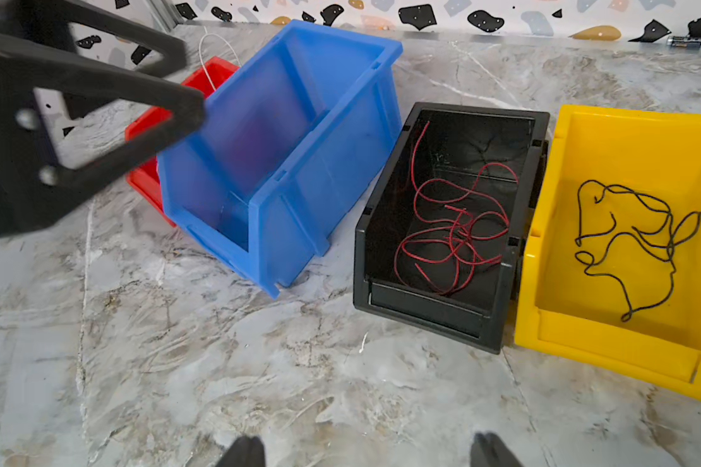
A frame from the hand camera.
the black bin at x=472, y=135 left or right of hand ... right
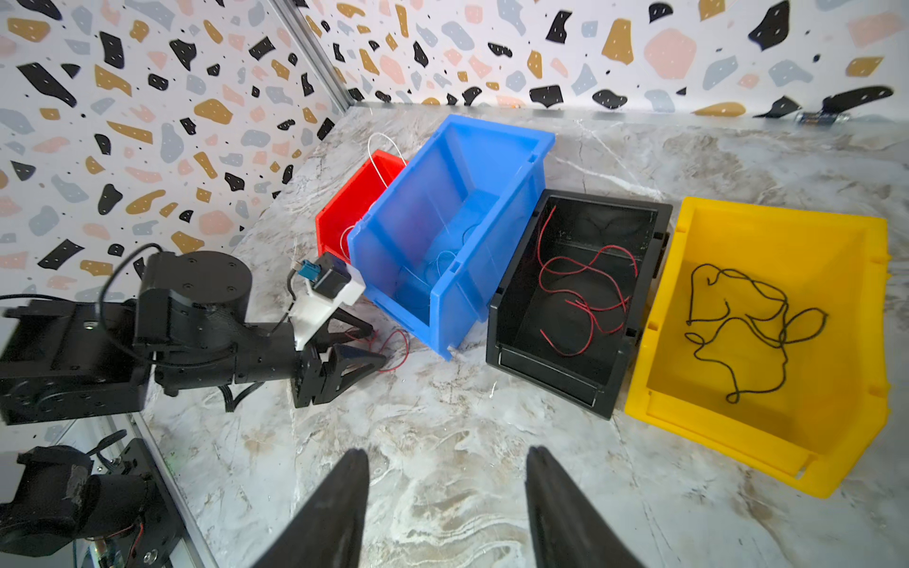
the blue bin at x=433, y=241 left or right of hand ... left
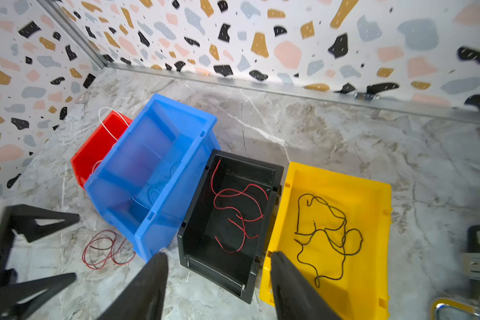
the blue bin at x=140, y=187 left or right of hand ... left
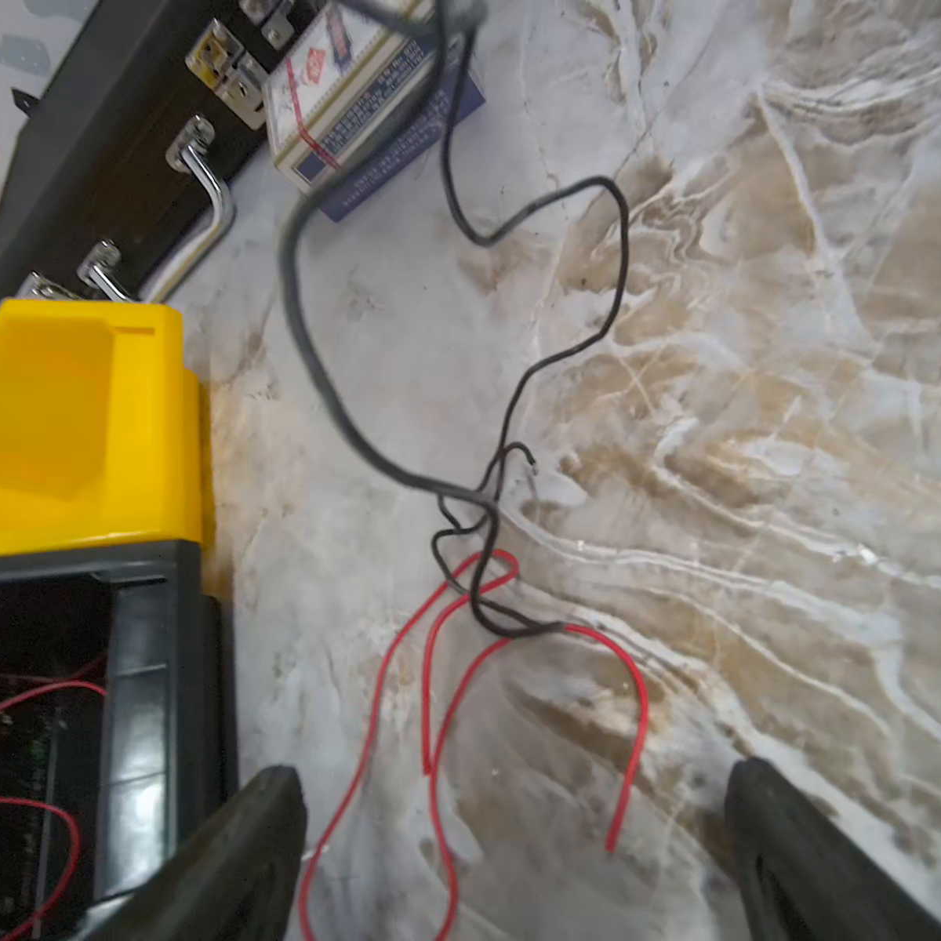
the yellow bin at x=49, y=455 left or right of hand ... left
